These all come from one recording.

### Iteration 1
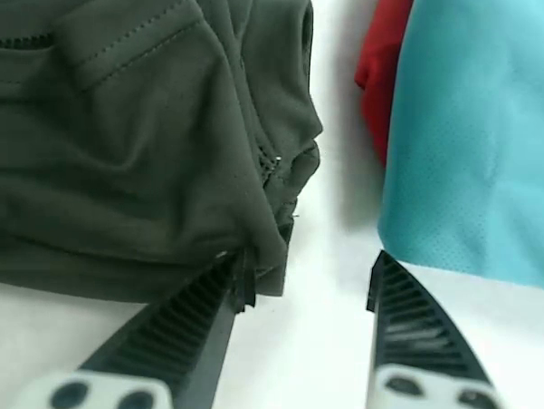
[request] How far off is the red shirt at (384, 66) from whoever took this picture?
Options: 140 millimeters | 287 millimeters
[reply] 140 millimeters
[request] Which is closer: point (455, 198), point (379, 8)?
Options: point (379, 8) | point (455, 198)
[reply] point (455, 198)
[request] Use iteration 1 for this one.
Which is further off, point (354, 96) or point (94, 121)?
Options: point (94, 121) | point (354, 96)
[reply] point (354, 96)

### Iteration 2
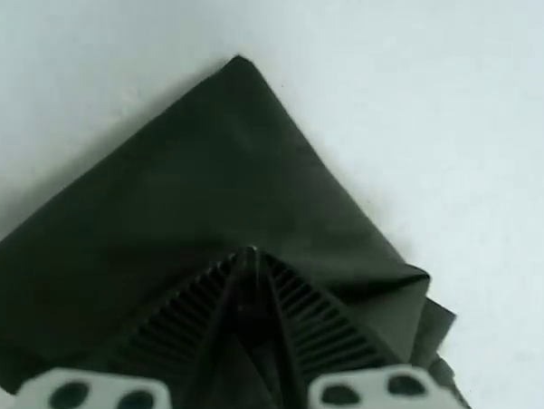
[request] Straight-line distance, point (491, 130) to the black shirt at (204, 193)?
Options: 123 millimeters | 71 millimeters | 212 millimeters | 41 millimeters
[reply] 123 millimeters
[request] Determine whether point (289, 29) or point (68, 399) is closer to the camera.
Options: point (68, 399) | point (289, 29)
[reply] point (68, 399)
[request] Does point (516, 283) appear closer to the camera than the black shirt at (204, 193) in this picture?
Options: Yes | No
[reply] No
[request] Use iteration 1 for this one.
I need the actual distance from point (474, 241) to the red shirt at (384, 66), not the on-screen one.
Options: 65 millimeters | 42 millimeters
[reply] 65 millimeters
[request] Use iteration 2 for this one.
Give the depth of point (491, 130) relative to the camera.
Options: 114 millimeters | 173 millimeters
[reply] 173 millimeters
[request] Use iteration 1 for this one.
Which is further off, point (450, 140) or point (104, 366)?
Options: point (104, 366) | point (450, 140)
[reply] point (450, 140)
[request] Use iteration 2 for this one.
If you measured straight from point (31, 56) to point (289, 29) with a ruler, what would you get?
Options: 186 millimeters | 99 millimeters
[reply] 99 millimeters
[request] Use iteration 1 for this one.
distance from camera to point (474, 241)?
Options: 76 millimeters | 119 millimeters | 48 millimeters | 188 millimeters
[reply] 119 millimeters
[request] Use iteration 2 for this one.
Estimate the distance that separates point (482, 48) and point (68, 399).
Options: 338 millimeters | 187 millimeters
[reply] 187 millimeters
